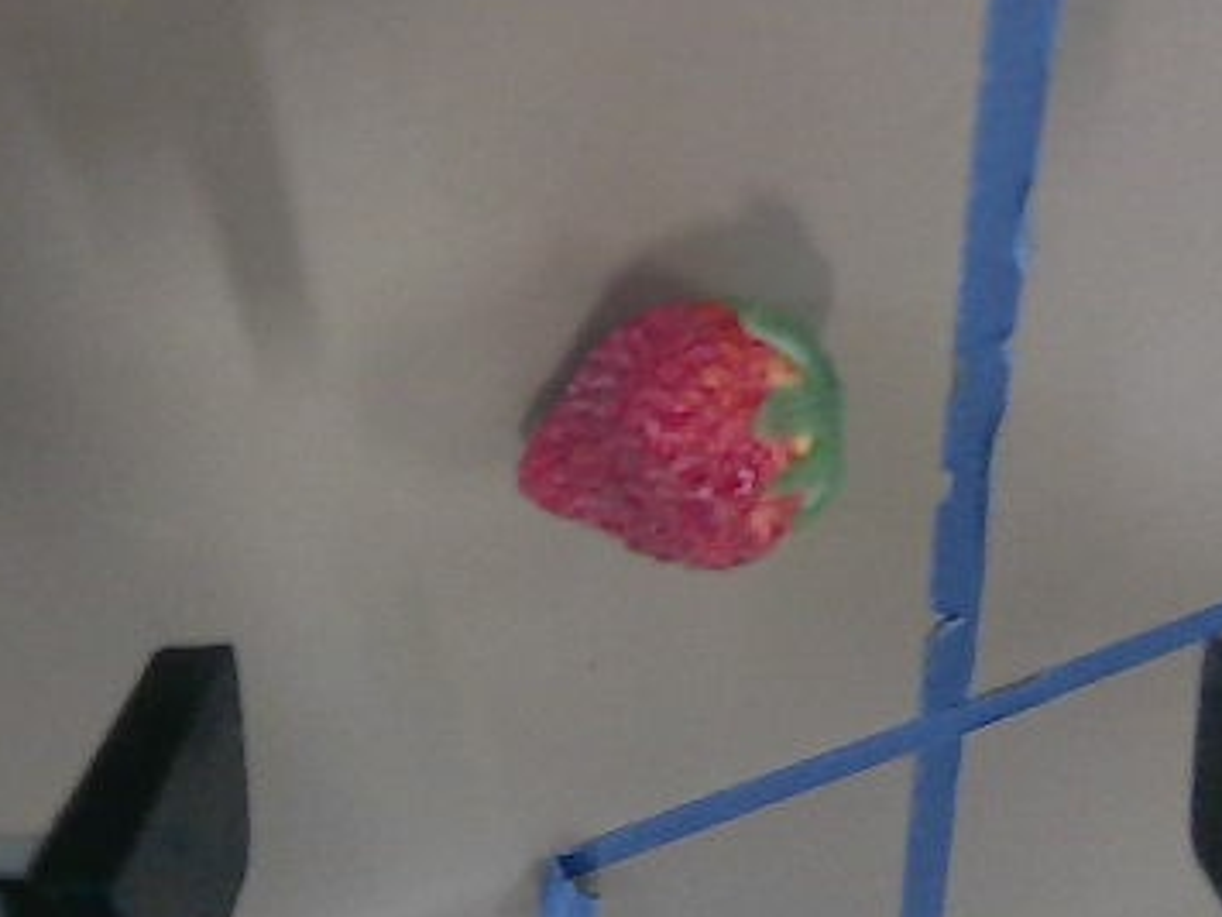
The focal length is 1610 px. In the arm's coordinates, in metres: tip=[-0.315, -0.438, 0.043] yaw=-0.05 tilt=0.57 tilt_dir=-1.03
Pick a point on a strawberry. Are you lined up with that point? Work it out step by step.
Strawberry: at (691, 434)
Going straight down, the gripper lands at: (623, 493)
Gap right in the image: about 0.008 m
Gap up in the image: about 0.008 m
Image right, in the arm's axes = (cos(yaw), sin(yaw)) = (cos(-0.05), sin(-0.05)) = (0.999, -0.050)
Image up, in the arm's axes = (-sin(yaw), cos(yaw)) = (0.050, 0.999)
Move = gap right * image right + gap up * image up = 0.008 * (0.999, -0.050) + 0.008 * (0.050, 0.999) = (0.008, 0.008) m
Target = tip + move = (-0.315, -0.438) + (0.008, 0.008) = (-0.307, -0.430) m
Distance to move = sqrt(0.008^2 + 0.008^2) = 0.011 m
Lined up (within 0.02 m)? 0.011 < 0.02, so yes
